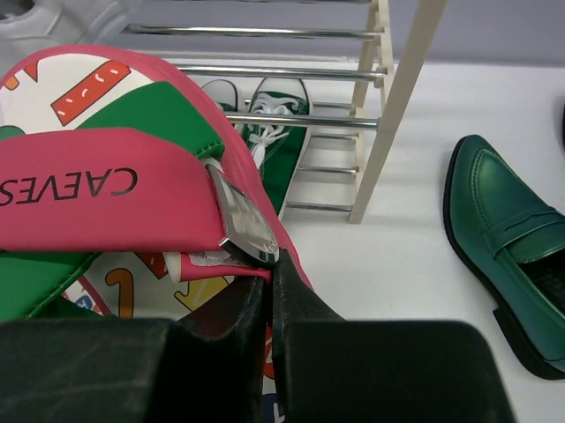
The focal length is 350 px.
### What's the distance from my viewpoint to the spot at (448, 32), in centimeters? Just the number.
55.5

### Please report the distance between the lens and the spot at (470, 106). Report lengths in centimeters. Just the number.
54.9

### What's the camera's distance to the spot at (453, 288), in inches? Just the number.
16.6

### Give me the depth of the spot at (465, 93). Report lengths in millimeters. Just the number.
561

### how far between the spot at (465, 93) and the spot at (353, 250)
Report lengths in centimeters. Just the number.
33.7

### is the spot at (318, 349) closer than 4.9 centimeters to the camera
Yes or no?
Yes.

